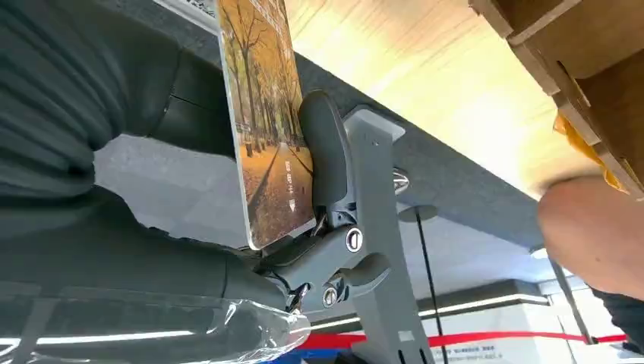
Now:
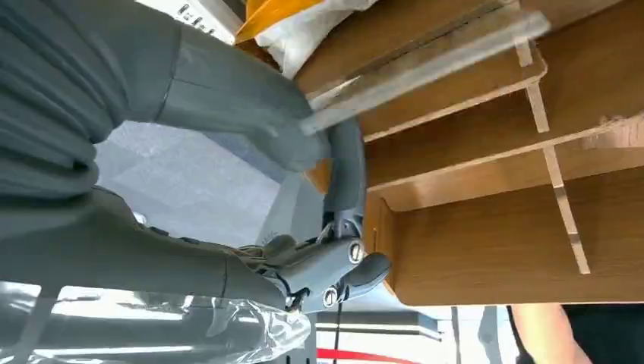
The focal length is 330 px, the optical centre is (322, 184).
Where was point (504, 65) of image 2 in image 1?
out of view
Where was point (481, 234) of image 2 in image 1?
out of view
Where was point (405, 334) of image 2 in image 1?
[507, 305]
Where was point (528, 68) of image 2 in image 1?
out of view
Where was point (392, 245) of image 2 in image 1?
[601, 124]
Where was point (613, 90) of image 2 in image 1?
out of view
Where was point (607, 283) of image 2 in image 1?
out of view
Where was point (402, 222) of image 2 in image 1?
[602, 88]
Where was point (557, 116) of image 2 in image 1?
out of view
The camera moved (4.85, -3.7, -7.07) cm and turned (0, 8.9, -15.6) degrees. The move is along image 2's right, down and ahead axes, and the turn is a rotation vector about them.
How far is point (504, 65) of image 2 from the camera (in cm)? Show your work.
Match in image 1: out of view, so can't triangulate
Estimated depth ≈ 12.3 cm
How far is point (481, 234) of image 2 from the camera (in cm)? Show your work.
Match in image 1: out of view, so can't triangulate
Estimated depth ≈ 19.3 cm
